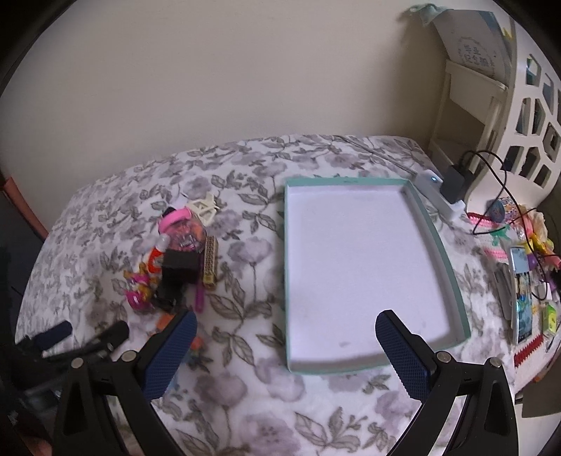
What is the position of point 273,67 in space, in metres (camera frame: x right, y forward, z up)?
(-0.026, 0.373, 0.419)

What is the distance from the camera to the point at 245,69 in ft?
1.229

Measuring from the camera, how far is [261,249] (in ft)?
1.015

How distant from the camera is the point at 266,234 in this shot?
324mm

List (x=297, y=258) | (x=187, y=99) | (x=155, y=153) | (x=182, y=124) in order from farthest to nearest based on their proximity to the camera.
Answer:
1. (x=155, y=153)
2. (x=182, y=124)
3. (x=187, y=99)
4. (x=297, y=258)

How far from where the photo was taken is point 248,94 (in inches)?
16.83

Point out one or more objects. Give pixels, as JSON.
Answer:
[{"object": "phone", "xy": [522, 294]}]

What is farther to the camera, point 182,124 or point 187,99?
point 182,124

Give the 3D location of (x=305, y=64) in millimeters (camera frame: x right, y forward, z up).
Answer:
(49, 367, 425)

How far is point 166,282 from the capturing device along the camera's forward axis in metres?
0.260

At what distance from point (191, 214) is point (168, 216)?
4.2cm

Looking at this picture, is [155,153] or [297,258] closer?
[297,258]

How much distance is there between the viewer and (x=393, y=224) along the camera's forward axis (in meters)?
0.311

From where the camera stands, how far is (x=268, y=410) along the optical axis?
0.610 feet

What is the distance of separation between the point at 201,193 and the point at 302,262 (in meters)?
0.251

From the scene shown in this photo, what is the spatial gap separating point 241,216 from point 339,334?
23.5 cm

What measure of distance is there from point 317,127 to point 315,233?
34.5 cm

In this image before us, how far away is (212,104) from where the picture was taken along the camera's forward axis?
438 millimetres
